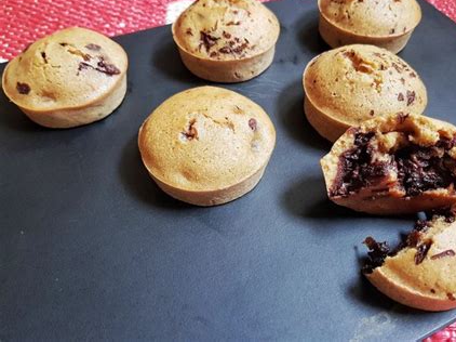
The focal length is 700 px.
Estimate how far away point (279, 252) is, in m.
0.33
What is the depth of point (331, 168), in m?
0.33
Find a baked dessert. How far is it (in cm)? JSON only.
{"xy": [400, 166], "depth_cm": 33.3}
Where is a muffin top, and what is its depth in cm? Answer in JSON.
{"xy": [205, 140], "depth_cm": 34.1}
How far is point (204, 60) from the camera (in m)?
0.39
